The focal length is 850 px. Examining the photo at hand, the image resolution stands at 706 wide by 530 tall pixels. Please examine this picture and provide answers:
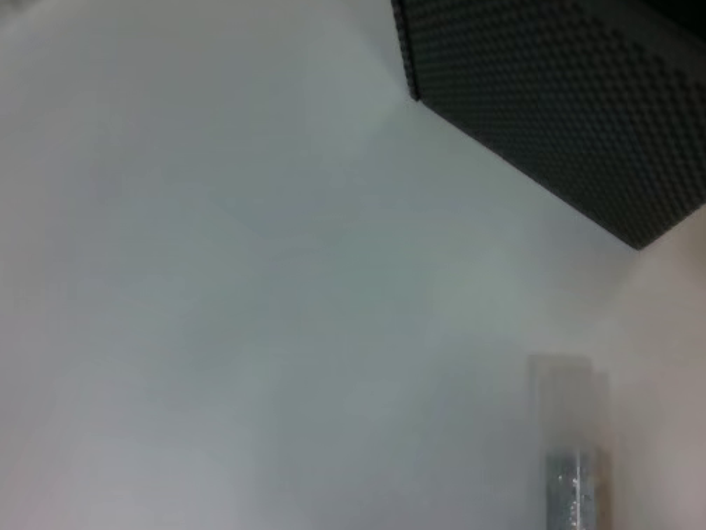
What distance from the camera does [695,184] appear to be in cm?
14.9

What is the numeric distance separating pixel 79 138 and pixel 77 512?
9.7cm

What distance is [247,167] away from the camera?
22.2cm

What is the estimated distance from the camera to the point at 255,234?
0.219 metres

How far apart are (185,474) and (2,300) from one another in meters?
0.067

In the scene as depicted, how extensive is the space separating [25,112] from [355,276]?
10.1cm

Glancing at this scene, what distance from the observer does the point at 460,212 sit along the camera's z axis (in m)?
0.213

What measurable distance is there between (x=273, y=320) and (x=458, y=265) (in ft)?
0.160

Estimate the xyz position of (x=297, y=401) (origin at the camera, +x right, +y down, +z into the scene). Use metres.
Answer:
(-0.014, 0.034, 0.211)

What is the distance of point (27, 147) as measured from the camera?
0.759ft

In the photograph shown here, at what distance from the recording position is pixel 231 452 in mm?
211

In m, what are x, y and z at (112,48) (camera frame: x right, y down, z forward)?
(-0.065, -0.059, 0.232)

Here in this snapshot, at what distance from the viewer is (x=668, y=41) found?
112mm

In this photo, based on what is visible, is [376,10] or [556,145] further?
[376,10]

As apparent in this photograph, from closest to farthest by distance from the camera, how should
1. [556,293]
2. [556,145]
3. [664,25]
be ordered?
[664,25] → [556,145] → [556,293]

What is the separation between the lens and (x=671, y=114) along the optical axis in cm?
13.0

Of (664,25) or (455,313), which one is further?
(455,313)

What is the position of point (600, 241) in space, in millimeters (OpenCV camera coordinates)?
(61, -6, 208)

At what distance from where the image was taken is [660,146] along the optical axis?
14.4cm

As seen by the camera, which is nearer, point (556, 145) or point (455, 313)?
point (556, 145)

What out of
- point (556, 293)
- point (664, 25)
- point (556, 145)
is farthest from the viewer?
point (556, 293)

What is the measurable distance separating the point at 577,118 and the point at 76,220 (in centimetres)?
13.5
